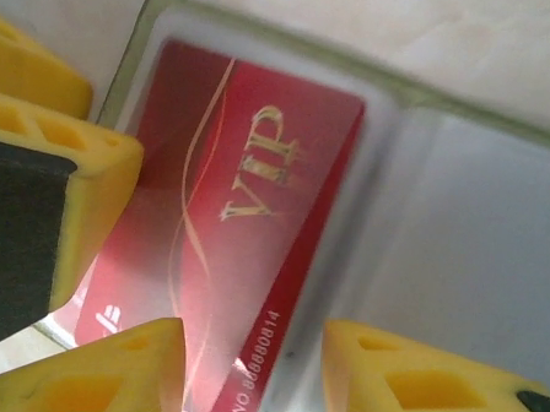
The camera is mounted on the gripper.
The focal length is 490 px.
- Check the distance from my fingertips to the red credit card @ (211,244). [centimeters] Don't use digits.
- three centimetres
